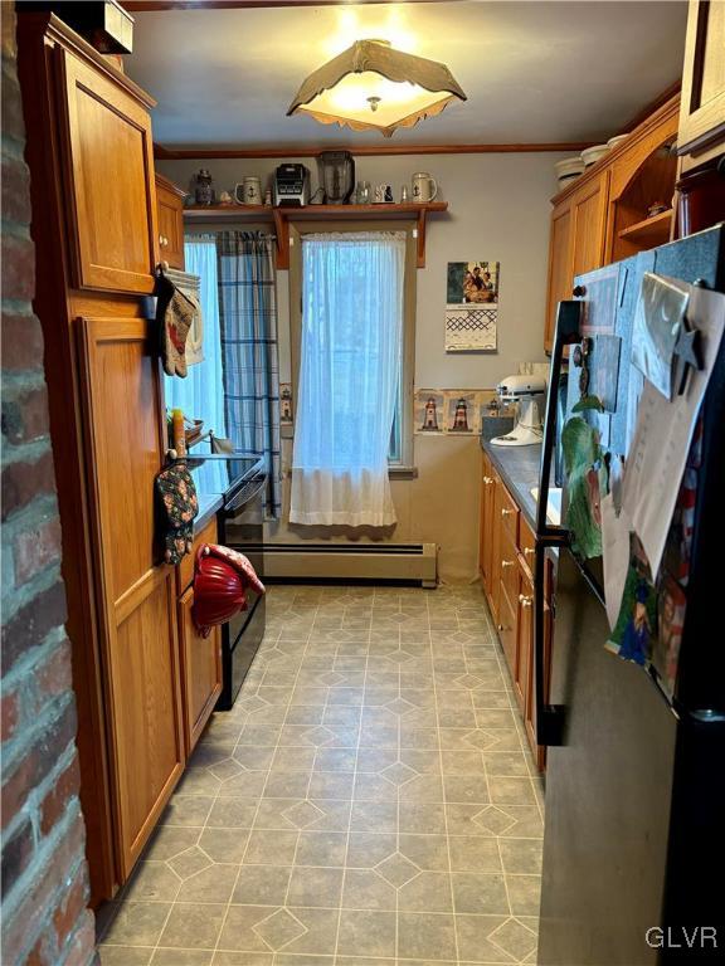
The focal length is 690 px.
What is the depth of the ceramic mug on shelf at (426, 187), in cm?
376.4
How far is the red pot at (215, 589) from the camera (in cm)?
239.6
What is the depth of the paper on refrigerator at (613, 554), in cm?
88.9
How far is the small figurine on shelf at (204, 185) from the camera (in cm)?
383.0
